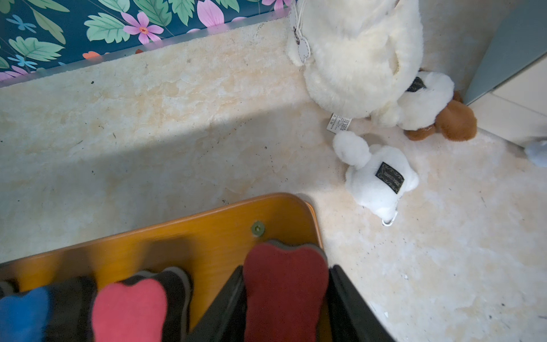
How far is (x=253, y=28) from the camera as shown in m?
0.305

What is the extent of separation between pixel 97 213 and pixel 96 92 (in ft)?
0.648

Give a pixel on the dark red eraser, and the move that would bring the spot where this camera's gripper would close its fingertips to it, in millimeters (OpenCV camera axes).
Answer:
[285,290], offset (1, -5, -20)

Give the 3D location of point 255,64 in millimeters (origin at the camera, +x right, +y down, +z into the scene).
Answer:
(-40, -145, 293)

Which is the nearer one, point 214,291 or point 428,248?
point 214,291

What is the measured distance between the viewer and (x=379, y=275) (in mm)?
219

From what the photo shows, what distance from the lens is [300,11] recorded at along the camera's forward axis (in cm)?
19.8

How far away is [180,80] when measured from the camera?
0.309 m

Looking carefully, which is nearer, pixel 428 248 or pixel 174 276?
pixel 174 276

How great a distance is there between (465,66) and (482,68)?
0.021 metres

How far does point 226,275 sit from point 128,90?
0.359 meters

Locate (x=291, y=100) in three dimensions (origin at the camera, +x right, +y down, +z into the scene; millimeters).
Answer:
(14, -88, 274)

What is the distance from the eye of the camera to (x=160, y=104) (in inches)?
12.06

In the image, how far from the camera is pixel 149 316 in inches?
3.48

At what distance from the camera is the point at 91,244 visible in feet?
0.393

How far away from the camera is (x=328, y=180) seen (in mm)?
247

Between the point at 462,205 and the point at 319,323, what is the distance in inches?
9.40

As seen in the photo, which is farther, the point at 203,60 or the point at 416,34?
the point at 203,60
